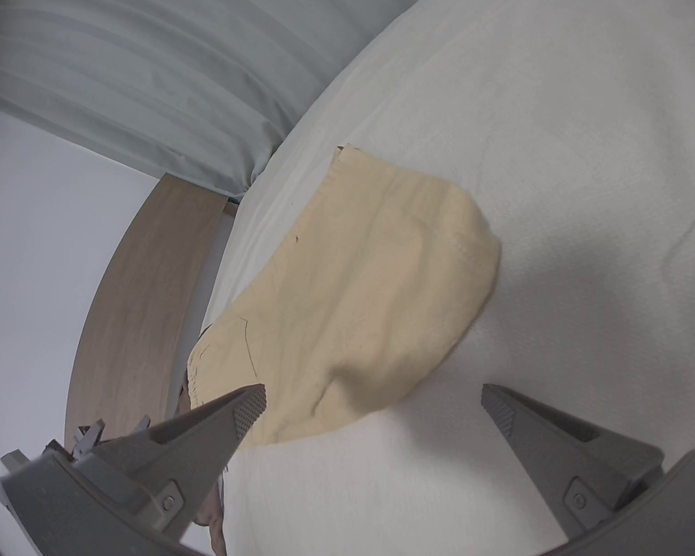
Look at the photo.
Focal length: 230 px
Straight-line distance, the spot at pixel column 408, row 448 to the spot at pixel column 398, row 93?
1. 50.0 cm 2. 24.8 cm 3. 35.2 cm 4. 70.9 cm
3.
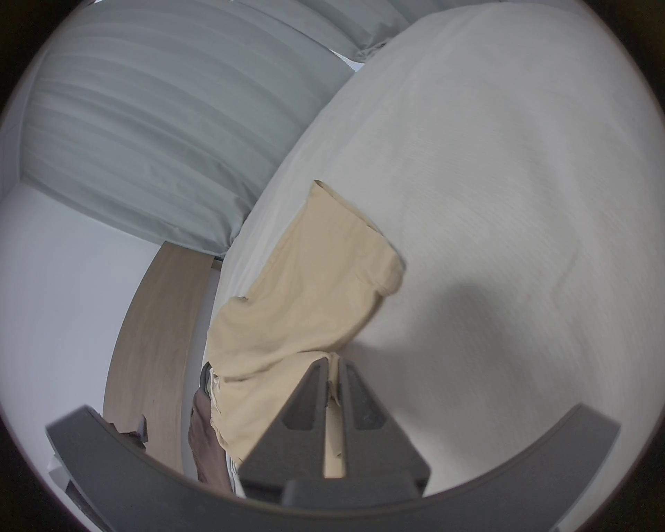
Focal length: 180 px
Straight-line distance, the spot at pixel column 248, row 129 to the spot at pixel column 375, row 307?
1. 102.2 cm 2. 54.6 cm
1.
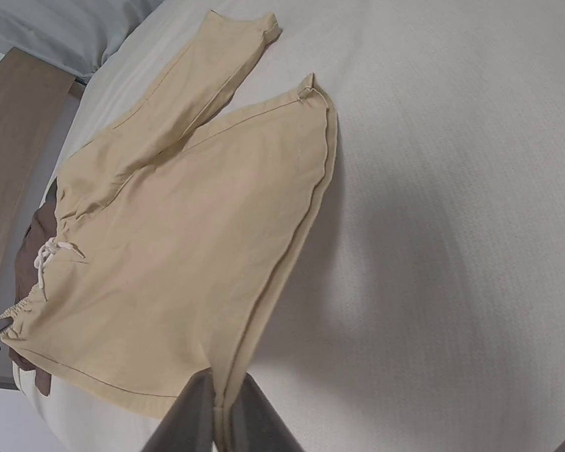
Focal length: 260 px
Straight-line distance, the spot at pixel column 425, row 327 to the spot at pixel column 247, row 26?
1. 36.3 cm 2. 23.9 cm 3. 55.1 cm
1.
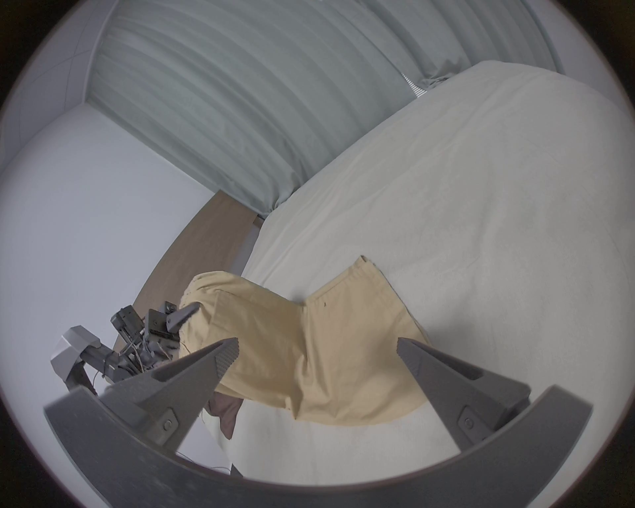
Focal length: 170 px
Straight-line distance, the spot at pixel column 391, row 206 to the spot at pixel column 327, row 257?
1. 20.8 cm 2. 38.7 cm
1.
